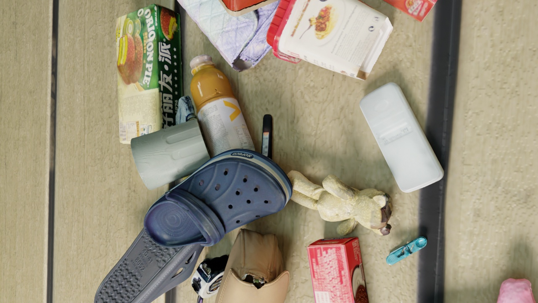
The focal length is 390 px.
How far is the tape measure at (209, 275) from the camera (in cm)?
62.8
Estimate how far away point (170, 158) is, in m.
0.57
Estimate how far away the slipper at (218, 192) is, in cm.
54.8
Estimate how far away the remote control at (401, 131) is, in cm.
48.4
